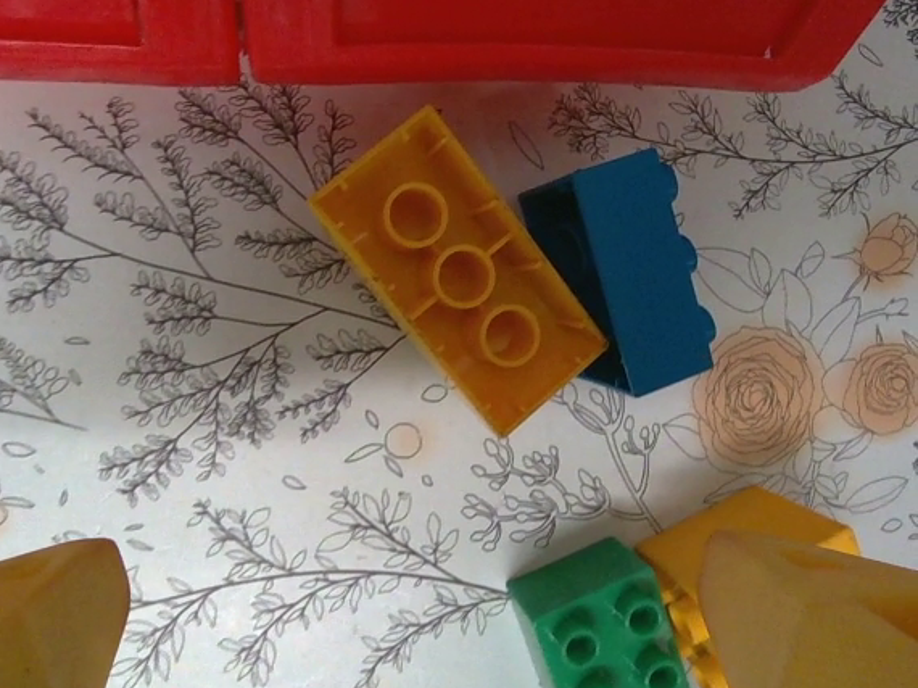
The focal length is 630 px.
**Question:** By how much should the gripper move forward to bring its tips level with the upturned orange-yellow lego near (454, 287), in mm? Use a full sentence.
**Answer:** Ignoring sideways offset, the upturned orange-yellow lego near (454, 287) is ahead of the fingertips along the gripper's axis by 55 millimeters.

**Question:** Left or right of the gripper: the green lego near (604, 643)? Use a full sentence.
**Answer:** To center on the green lego near (604, 643), the arm must translate right.

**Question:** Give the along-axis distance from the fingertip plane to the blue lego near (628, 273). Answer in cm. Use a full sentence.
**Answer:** In the gripper's forward direction, the gap from the tips to the blue lego near (628, 273) measures 4.9 centimeters.

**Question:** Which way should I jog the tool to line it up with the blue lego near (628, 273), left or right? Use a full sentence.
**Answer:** To grasp the blue lego near (628, 273), the jaws have to slide right.

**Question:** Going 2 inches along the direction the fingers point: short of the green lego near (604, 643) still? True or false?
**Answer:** false

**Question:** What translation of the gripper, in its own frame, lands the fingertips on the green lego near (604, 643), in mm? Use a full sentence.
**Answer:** The gripper should go 45 millimeters to the right, 56 millimeters down and 30 millimeters forward.

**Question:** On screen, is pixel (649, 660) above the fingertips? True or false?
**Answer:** False.

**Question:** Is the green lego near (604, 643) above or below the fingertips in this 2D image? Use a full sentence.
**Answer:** In the 2D image, the green lego near (604, 643) is below the fingertips.

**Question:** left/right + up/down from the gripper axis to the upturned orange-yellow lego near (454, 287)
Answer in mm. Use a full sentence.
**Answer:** Move the gripper 9 millimeters to the right and 23 millimeters up.

